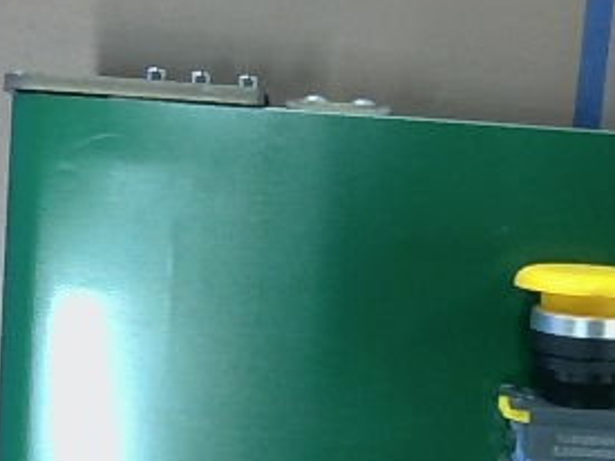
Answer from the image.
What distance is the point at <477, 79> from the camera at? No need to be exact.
~382 mm.
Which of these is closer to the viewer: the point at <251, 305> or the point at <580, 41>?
The point at <251, 305>.
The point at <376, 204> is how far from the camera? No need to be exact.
~318 mm.
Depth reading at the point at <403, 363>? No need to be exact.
~320 mm.
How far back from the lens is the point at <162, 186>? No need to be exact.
~320 mm.
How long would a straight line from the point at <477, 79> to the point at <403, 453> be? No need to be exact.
~143 mm.
